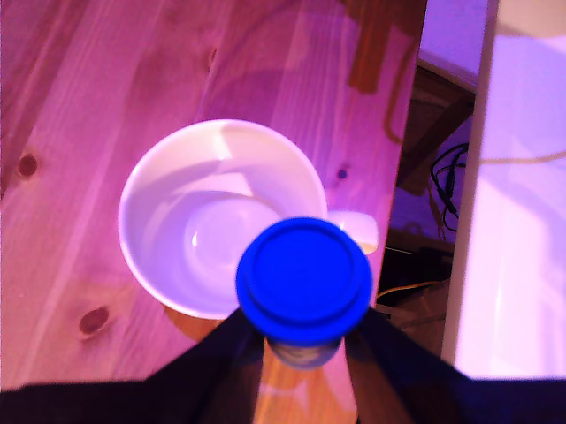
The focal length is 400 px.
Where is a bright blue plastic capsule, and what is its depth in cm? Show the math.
Position in the image: (303, 279)
Endpoints: (255, 238), (348, 331)
Apparent span = √((348 − 255)² + (331 − 238)²) = 132 px
Real span ≈ 2.7 cm
Distance = focal length × real span / apparent span = 400 × 2.7 / 132 = 8.2 cm
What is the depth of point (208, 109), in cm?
26.1
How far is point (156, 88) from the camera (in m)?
0.26
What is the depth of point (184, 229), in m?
0.23
